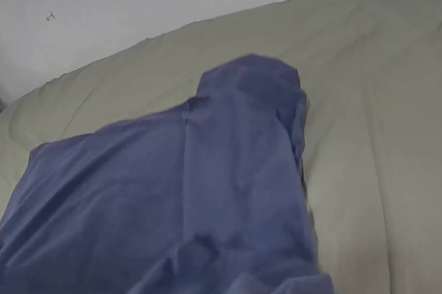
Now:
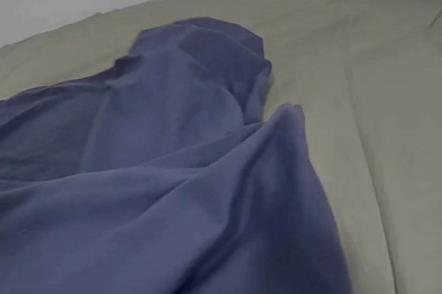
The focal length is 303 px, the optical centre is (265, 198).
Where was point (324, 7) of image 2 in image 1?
[347, 20]
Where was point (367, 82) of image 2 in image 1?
[378, 98]
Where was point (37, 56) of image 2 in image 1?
[105, 87]
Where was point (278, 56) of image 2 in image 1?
[311, 80]
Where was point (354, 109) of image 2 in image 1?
[367, 123]
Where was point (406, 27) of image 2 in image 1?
[416, 33]
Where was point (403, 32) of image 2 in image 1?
[413, 40]
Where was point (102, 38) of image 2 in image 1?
[161, 68]
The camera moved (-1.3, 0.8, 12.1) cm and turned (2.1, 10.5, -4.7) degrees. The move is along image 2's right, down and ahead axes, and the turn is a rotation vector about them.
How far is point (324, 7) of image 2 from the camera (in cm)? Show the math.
Match in image 1: (347, 20)
Lens distortion: too large to triangulate
Depth by eye ≈ 50.6 cm
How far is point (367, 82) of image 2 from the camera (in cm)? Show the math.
Match in image 1: (378, 98)
Lens distortion: too large to triangulate
Depth by eye ≈ 28.9 cm
